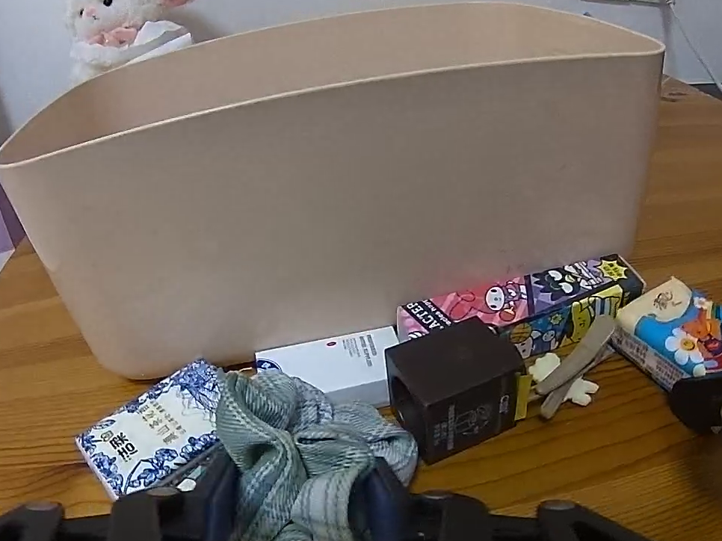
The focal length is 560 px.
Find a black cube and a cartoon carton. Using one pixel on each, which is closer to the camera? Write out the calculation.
Black cube: pixel (459, 385), depth ≈ 17.7 cm
Cartoon carton: pixel (525, 294), depth ≈ 21.7 cm
Depths: 17.7 < 21.7
Closer: black cube
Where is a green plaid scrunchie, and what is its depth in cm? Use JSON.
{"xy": [301, 459], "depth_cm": 14.1}
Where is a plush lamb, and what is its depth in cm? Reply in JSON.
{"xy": [125, 11], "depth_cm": 49.0}
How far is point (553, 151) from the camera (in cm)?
18.7
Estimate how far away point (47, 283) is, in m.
0.36
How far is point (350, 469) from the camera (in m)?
0.14
